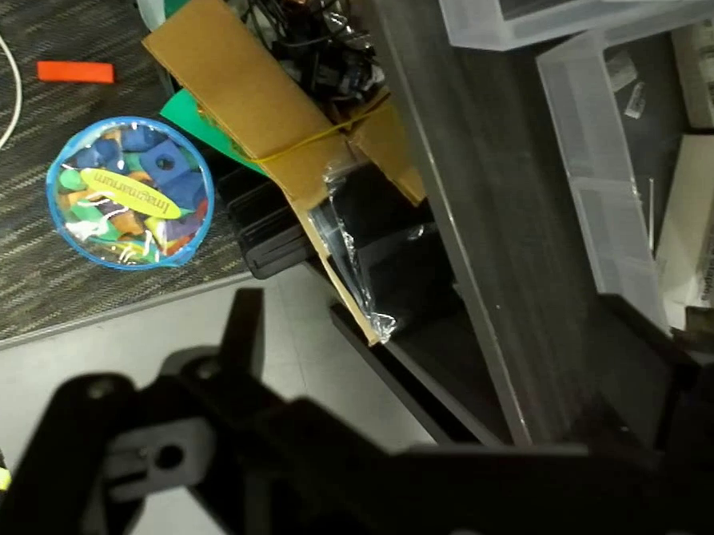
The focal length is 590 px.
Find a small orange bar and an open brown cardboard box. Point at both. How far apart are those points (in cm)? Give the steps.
Small orange bar: at (76, 72), depth ~ 134.5 cm
Open brown cardboard box: at (249, 88), depth ~ 57.2 cm
Difference in the image plane ~ 54.9 cm
Depth difference = 134.5 - 57.2 = 77.3 cm
Total distance = sqrt(difference in the image plane**2 + depth difference**2) = sqrt(54.9**2 + 77.3**2) = 94.8 cm
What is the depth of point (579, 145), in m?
0.346
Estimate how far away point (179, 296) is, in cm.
159.0
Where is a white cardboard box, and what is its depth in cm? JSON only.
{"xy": [700, 231], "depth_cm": 36.7}
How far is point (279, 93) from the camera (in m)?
0.595
